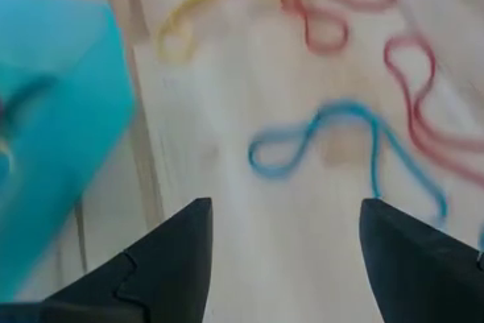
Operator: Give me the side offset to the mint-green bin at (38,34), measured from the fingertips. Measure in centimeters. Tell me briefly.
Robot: Estimate: 14.4 centimeters to the left.
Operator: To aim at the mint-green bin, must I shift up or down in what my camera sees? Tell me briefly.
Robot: Up, in the image.
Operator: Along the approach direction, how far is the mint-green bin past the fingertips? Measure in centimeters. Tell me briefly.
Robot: 17.9 centimeters forward.
